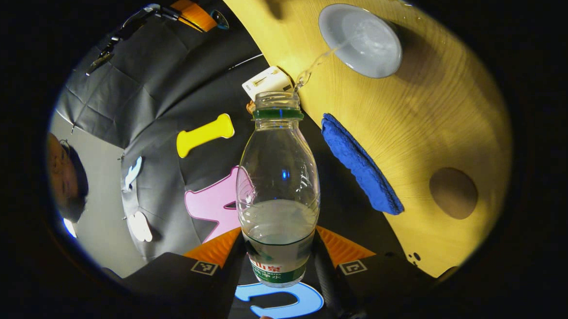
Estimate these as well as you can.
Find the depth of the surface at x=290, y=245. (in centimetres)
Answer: 9.2 cm.
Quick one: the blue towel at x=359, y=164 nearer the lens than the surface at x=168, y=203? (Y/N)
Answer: Y.
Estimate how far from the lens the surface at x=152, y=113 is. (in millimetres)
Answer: 609 mm.
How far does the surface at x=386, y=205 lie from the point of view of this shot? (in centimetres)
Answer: 27.6 cm.
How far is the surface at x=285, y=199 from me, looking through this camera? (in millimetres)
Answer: 93 mm.
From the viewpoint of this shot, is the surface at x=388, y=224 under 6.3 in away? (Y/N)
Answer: N.
